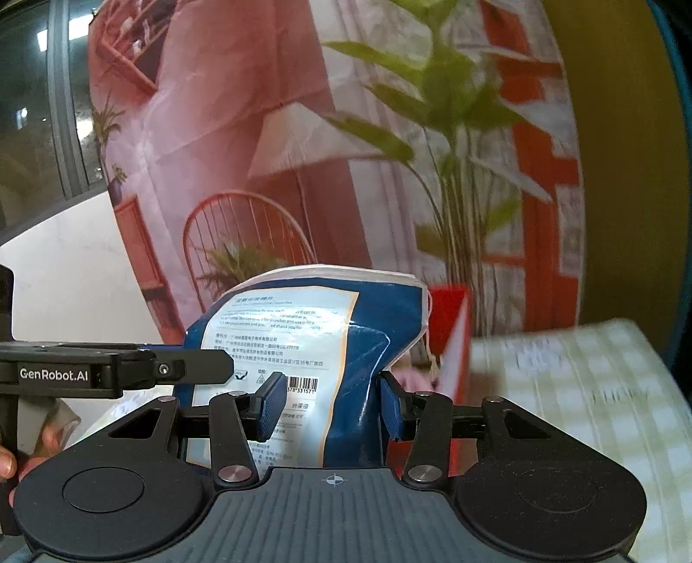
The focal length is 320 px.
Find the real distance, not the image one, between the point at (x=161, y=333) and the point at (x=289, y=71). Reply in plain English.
About 38.7 in, straight-line.
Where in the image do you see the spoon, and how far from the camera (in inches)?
No spoon in view, so I can't say.
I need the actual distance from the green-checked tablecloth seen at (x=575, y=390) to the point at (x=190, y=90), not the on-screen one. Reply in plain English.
Roughly 36.5 in in a straight line.
